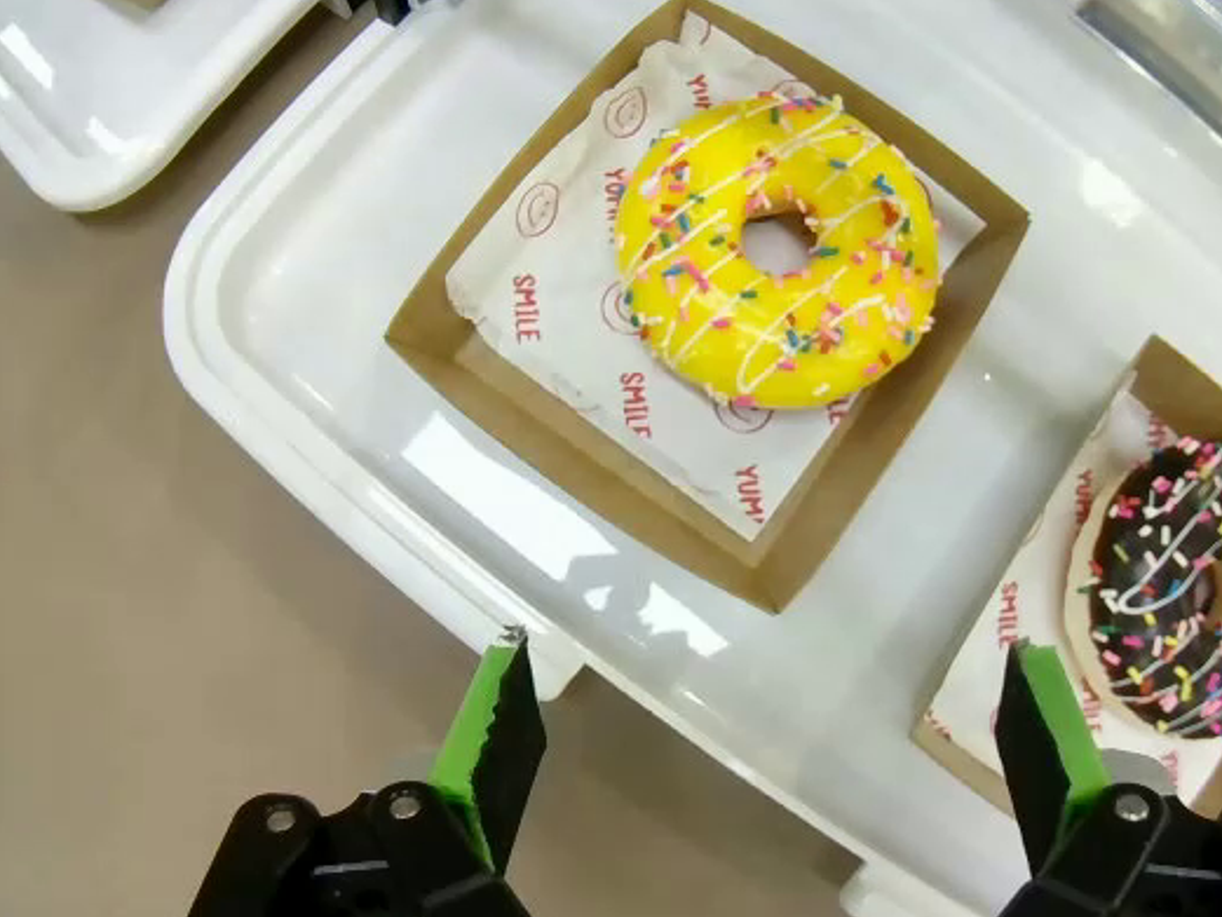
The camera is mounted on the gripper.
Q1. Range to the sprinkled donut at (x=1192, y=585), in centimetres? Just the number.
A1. 22.0

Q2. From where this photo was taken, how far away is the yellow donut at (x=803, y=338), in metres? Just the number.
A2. 0.224

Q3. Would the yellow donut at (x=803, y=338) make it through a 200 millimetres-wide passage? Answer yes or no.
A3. yes

